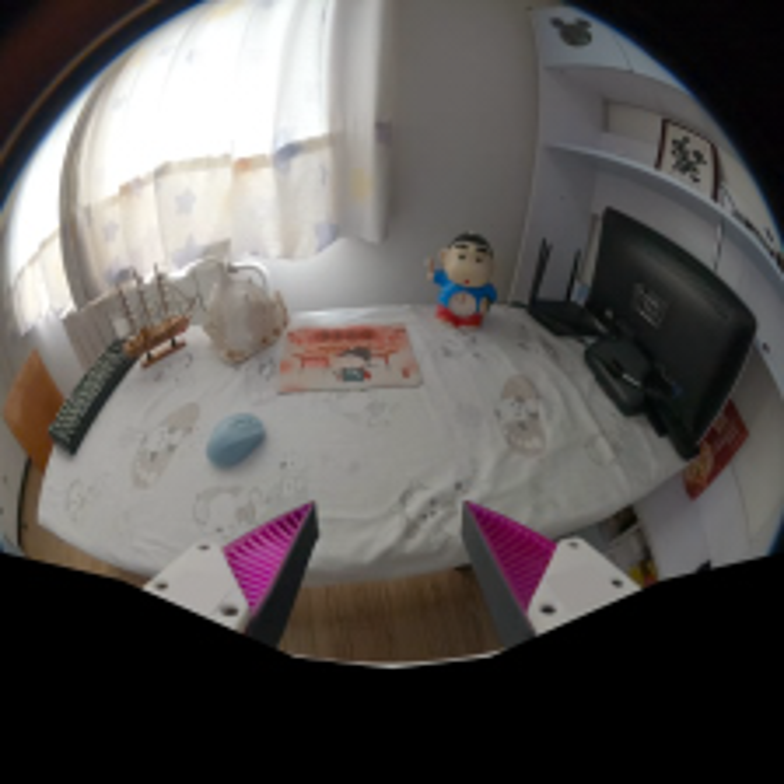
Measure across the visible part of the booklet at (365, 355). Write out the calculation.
Actual size ≈ 27.1 cm
Opposite edges: (280, 361), (416, 353)
Size in the image = √((416 − 280)² + (361 − 353)²) = 136 px
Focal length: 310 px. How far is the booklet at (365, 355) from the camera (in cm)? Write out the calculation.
Distance from the camera = focal length × actual size ÷ size in the image = 310 × 27.1 ÷ 136 = 61.8 cm
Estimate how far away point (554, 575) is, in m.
0.08
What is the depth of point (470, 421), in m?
0.49
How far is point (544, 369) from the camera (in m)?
0.61
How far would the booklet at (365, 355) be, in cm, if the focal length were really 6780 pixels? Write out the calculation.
Distance from the camera = focal length × actual size ÷ size in the image = 6780 × 27.1 ÷ 136 = 1351.0 cm
